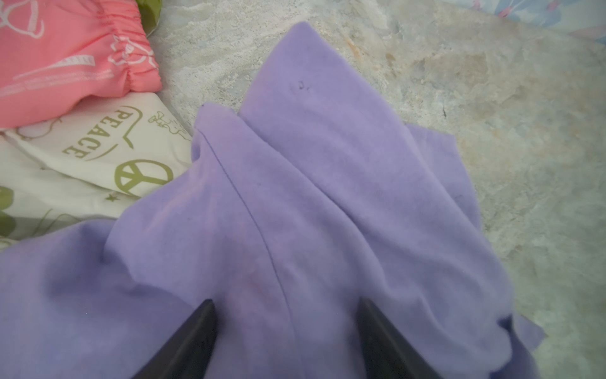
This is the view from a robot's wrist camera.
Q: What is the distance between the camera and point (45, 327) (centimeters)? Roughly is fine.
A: The depth is 8 cm.
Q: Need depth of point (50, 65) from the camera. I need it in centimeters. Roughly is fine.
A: About 13 cm.
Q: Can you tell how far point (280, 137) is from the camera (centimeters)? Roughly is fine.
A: 10 cm from the camera.
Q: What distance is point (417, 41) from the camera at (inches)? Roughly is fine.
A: 10 in or so.
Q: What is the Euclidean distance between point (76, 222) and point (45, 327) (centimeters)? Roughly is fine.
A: About 5 cm.
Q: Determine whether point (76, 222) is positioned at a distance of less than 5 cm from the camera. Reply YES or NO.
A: NO
